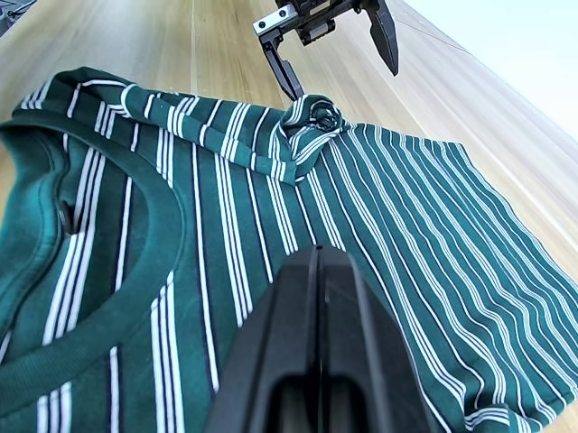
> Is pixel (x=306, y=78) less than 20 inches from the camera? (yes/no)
yes
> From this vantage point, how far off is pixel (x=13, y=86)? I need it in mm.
about 197 millimeters
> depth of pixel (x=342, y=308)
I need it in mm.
about 65 millimeters
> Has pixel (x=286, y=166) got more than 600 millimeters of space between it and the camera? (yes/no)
no
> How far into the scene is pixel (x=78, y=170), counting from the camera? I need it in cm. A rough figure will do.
about 17 centimeters
